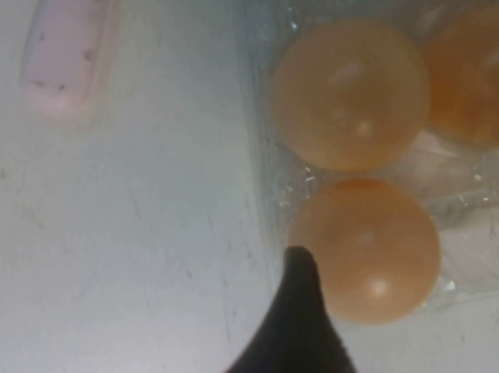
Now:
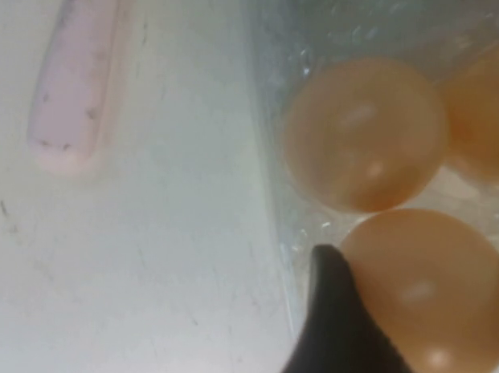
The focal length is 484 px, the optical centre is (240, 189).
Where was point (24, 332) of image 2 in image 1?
[16, 287]
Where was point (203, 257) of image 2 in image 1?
[200, 211]
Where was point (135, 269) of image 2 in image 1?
[131, 223]
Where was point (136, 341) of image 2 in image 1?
[131, 296]
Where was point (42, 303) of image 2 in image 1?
[35, 257]
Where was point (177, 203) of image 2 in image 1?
[174, 156]
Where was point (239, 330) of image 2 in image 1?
[234, 285]
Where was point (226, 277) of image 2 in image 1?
[222, 232]
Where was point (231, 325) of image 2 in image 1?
[227, 280]
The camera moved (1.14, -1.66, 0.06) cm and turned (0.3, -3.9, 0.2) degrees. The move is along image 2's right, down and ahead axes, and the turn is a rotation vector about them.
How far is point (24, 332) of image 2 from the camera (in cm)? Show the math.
Match in image 1: (16, 287)
Lens distortion: small
Corrected for the turn = (16, 287) rotated by (-0.3, 3.9, -0.2) degrees = (55, 288)
Disparity in y = 288 - 332 = -44 px
Pixels from centre = 288 - 189 = 99 px
Depth = (focal length * move down - pixels from centre * move ahead) / disparity = (484 * (-1.66) - 99 * 0.06) / (-44) = (-803.44 - 5.94) / (-44) = -809.38 / (-44) = 18.4 cm
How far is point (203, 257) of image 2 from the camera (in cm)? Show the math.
Match in image 1: (200, 211)
Lens distortion: small
Corrected for the turn = (200, 211) rotated by (-0.3, 3.9, -0.2) degrees = (233, 214)
Disparity in y = 214 - 257 = -43 px
Pixels from centre = 214 - 189 = 25 px
Depth = (focal length * move down - pixels from centre * move ahead) / disparity = (484 * (-1.66) - 25 * 0.06) / (-43) = (-803.44 - 1.5) / (-43) = -804.94 / (-43) = 18.7 cm
